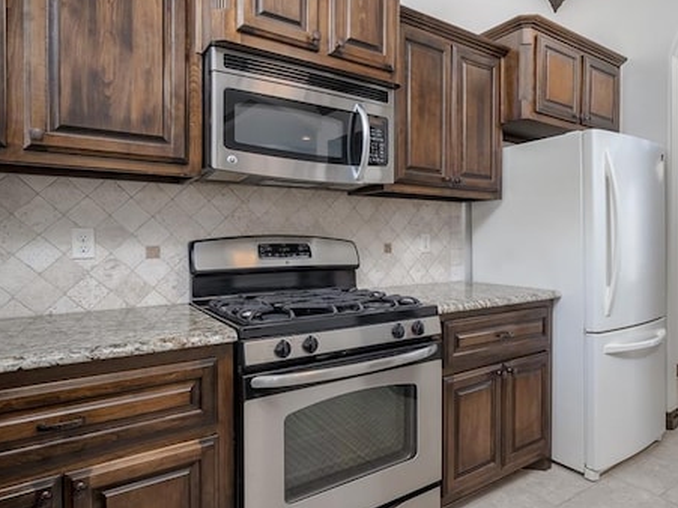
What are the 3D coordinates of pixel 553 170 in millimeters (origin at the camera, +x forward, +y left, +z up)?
(2374, -1066, 410)

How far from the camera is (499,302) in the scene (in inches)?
82.7

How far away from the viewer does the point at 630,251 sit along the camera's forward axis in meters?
2.36

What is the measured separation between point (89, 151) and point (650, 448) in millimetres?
3035

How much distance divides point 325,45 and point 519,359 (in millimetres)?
1586

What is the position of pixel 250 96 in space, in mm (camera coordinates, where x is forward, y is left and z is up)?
(1758, 304, 544)

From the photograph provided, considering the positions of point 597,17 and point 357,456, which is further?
point 597,17

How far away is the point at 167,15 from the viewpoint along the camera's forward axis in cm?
170

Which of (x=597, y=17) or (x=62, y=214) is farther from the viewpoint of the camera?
(x=597, y=17)

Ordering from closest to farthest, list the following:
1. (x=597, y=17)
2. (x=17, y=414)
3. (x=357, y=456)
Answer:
(x=17, y=414), (x=357, y=456), (x=597, y=17)

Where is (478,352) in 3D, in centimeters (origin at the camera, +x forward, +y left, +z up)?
(205, -60, -43)

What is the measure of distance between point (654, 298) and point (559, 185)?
0.86m

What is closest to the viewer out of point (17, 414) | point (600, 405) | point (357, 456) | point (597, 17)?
point (17, 414)

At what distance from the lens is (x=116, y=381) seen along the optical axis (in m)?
1.27

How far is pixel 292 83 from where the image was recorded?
72.2 inches

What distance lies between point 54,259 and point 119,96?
24.5 inches

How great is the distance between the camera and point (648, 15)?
2908mm

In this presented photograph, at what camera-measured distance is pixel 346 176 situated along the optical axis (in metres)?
1.99

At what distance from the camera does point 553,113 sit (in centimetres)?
259

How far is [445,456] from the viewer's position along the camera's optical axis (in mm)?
1937

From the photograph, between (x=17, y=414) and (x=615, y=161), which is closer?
(x=17, y=414)

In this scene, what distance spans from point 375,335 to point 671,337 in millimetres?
2201

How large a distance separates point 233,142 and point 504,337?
141 centimetres
